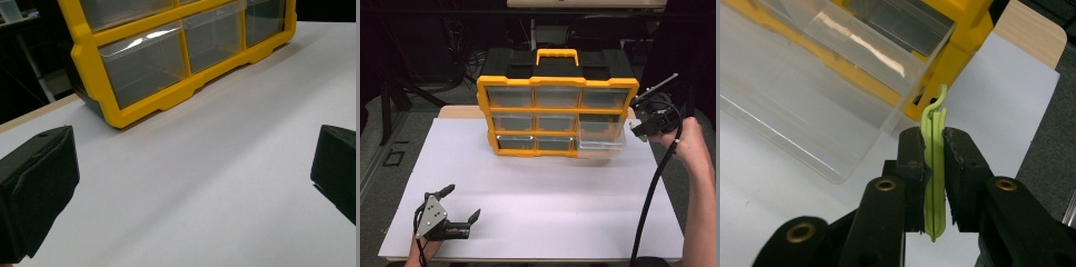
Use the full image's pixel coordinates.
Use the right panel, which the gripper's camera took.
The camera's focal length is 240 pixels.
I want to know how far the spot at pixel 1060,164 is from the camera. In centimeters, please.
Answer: 97 centimeters
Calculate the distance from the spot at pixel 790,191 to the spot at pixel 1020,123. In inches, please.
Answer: 13 inches
